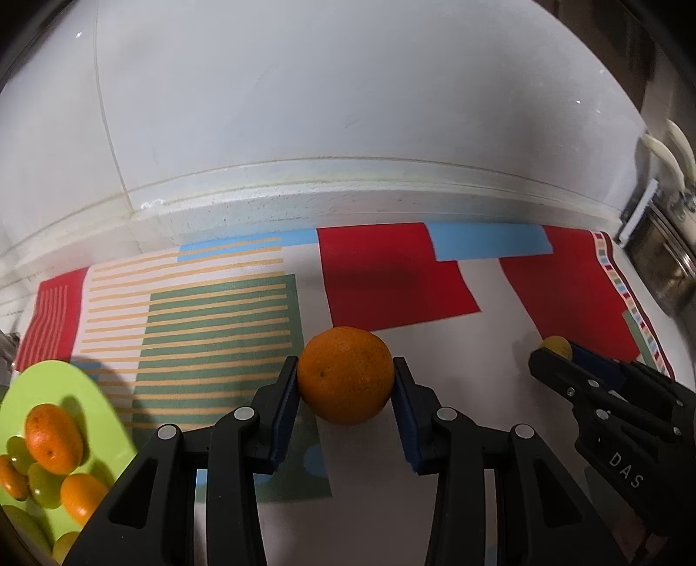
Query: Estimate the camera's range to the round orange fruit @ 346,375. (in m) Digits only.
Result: 0.093
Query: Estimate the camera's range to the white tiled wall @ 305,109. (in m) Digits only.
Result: 0.140
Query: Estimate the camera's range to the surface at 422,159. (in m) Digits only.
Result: 0.186
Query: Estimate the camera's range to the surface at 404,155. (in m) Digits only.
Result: 0.181
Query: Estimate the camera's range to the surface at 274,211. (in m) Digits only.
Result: 0.179
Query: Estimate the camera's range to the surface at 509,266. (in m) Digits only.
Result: 0.202
